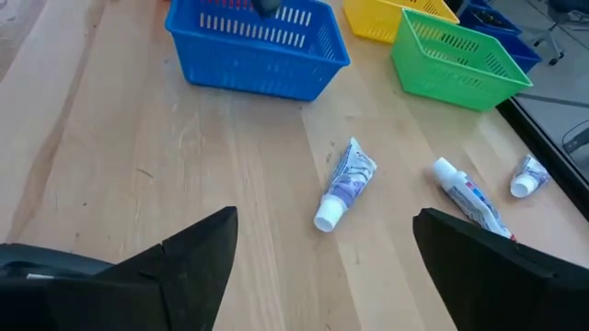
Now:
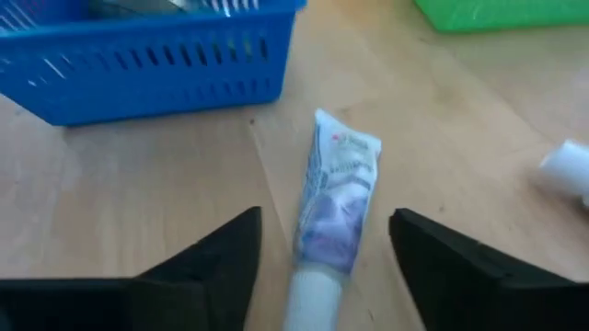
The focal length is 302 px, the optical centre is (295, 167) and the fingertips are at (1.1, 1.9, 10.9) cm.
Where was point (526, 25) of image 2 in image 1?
[446, 102]
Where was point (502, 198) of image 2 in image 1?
[412, 178]
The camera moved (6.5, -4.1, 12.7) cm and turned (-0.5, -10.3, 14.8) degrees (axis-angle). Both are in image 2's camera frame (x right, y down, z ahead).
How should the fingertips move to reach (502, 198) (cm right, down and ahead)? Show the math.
In image 1: (412, 178)
Lens distortion: small
Corrected for the turn = (412, 178) rotated by (0.5, 10.3, -14.8) degrees = (478, 136)
Disparity in y = 136 - 198 = -62 px
Pixels from centre = 136 - 167 = -31 px
Depth = (focal length * move down - pixels from centre * move ahead) / disparity = (302 * (-4.1) - (-31) * 12.7) / (-62) = (-1238.2 - (-393.7)) / (-62) = -844.5 / (-62) = 13.6 cm
Right of the camera: about 9.5 cm
Down from the camera: about 1.4 cm
Offset = (right, down, depth) - fingertips = (9.5, 1.4, 13.6) - (1.1, 1.9, 10.9) = (8.4, -0.5, 2.7) cm
Would the fingertips close on that exact spot? no
